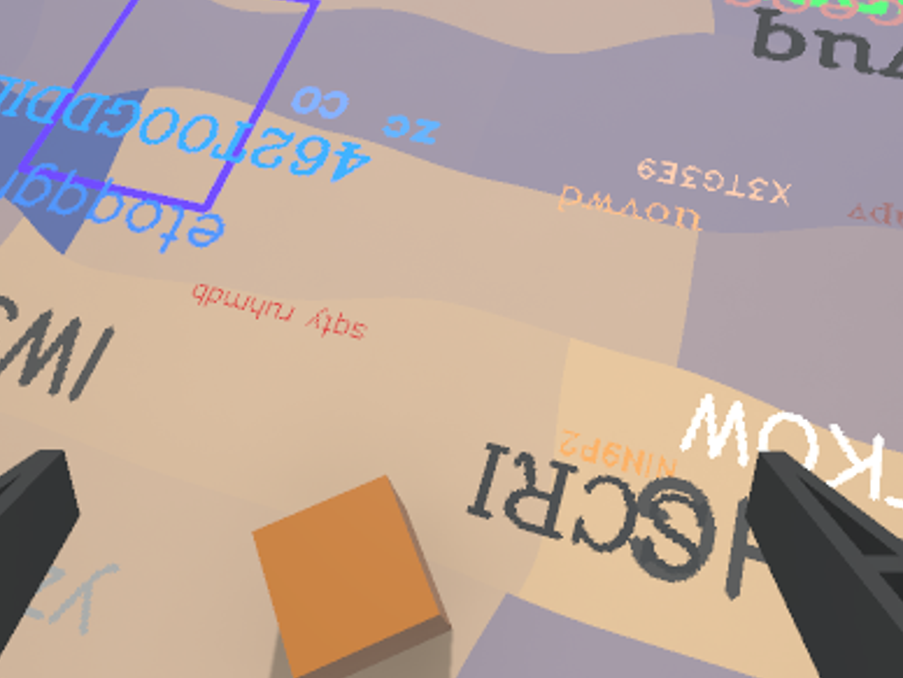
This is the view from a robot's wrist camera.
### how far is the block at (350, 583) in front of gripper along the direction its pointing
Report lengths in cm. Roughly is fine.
3 centimeters

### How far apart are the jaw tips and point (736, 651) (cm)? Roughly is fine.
10 centimeters

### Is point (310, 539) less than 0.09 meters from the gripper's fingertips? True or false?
True

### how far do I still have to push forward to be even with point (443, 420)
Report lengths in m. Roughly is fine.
0.08 meters

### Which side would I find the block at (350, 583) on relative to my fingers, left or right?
Left

